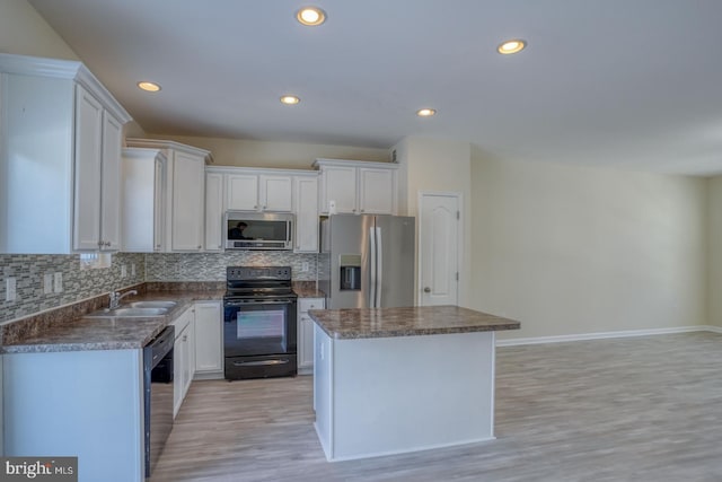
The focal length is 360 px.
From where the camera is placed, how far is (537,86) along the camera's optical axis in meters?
2.91

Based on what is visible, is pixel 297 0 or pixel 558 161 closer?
pixel 297 0

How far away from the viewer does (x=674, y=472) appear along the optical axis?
7.71 ft

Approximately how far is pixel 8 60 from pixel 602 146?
5551 millimetres

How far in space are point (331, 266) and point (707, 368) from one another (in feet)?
15.7

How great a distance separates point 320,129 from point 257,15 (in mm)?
2026

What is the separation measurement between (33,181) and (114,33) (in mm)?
1062

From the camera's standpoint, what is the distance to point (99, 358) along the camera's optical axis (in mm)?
1981

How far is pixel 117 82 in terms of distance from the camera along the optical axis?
9.62 ft

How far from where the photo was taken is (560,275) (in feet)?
18.4

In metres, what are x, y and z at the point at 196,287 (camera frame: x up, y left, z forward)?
(-0.55, 1.94, 4.30)

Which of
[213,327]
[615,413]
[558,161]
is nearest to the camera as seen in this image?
[615,413]

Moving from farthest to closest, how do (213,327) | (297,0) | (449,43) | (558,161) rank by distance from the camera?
(558,161) > (213,327) > (449,43) > (297,0)

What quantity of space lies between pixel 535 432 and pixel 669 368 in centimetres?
290

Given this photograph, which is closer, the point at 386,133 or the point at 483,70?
the point at 483,70

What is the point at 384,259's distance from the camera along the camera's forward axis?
400 centimetres

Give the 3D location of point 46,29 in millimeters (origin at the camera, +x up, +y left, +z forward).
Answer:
(1262, 1880, 2182)

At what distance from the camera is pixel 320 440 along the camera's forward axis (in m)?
2.64

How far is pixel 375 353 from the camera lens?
2475mm

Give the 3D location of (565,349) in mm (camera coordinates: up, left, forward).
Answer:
(-1540, -2911, 5184)

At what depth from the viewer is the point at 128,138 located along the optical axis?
3.63 m

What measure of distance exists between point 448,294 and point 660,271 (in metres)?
4.48

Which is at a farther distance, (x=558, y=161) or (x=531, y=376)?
(x=558, y=161)
